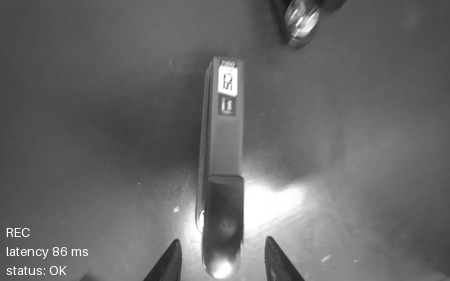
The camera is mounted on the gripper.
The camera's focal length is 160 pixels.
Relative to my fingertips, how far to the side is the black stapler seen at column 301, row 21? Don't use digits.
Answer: Right by seven centimetres.
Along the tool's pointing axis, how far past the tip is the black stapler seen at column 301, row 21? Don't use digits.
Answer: Eleven centimetres.
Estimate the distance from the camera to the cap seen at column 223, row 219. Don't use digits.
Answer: Ten centimetres.
